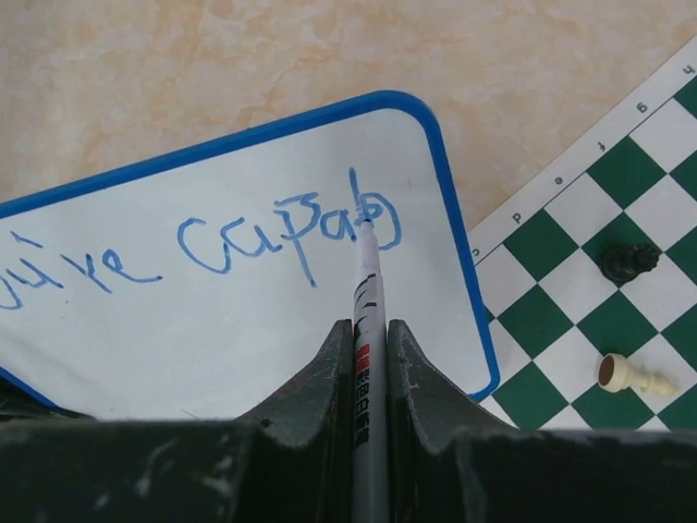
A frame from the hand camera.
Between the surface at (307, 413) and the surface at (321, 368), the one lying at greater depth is the surface at (321, 368).
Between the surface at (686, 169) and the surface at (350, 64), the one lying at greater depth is the surface at (350, 64).
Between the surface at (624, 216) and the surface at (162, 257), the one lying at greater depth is the surface at (624, 216).
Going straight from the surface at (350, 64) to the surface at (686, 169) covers 251 millimeters.
